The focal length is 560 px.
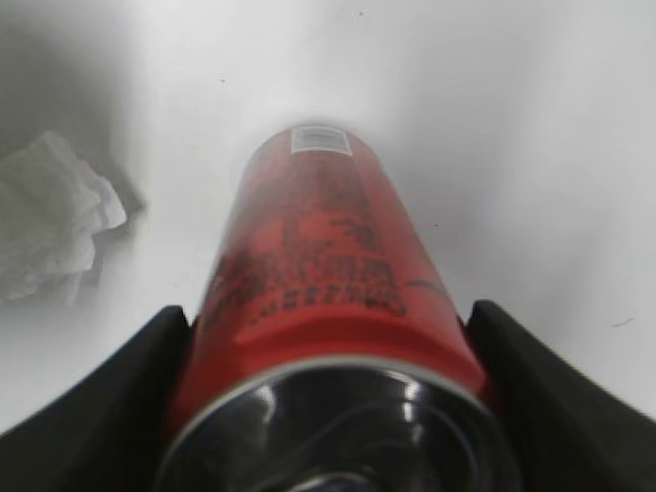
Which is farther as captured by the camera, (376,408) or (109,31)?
(109,31)

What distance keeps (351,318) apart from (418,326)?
0.01 meters

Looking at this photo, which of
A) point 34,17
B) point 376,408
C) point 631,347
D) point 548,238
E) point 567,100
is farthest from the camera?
point 631,347

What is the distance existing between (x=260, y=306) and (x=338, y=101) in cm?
13.1

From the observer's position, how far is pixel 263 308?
8.8 centimetres

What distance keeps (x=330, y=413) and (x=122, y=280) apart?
17.0 cm

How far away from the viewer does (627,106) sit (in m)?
0.21

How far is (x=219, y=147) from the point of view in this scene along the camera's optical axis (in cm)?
20.7

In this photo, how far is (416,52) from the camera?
197mm

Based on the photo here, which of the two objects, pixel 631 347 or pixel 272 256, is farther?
pixel 631 347

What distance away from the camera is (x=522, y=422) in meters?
0.09

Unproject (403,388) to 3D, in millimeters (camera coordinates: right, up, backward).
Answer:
(10, -20, -78)

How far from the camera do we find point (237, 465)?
0.08 m

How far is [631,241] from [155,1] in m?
0.20

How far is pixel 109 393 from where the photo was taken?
0.278 ft

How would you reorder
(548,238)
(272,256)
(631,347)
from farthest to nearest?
(631,347), (548,238), (272,256)

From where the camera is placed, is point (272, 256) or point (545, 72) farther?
point (545, 72)

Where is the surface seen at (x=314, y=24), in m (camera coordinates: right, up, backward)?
(-0.005, 0.076, -0.191)

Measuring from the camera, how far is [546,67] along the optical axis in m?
0.20

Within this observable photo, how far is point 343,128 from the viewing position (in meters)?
0.21

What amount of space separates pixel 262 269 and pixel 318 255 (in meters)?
0.01

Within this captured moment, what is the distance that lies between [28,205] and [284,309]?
0.487ft

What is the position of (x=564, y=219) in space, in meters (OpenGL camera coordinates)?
(0.096, 0.011, -0.227)
